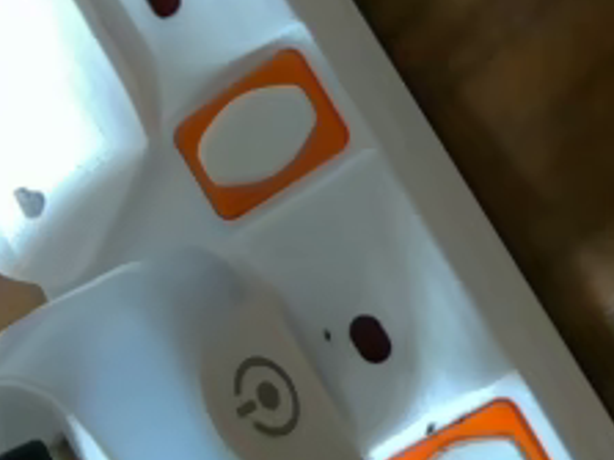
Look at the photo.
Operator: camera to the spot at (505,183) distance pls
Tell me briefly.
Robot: Measured from the camera, the spot at (505,183) is 128mm away.
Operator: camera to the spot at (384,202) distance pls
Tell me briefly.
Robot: Measured from the camera, the spot at (384,202) is 118mm away.
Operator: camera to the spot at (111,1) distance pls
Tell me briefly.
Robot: Measured from the camera, the spot at (111,1) is 126mm away.
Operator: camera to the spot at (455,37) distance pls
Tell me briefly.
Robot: Measured from the camera, the spot at (455,37) is 127mm away.
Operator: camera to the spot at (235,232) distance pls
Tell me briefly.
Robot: Measured from the camera, the spot at (235,232) is 125mm away.
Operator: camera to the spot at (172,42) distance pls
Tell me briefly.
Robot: Measured from the camera, the spot at (172,42) is 125mm away.
